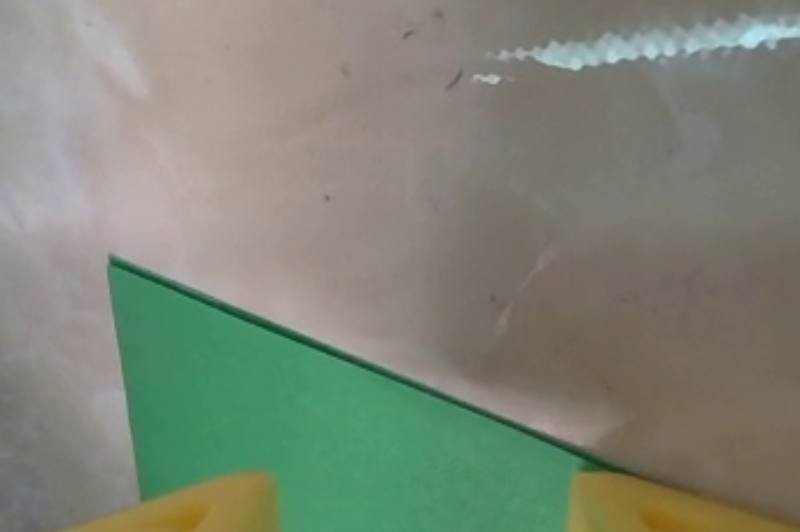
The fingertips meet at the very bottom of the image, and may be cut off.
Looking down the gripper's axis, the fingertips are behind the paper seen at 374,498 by 1.3 centimeters.
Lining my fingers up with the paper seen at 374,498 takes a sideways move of 0.6 centimeters to the left.
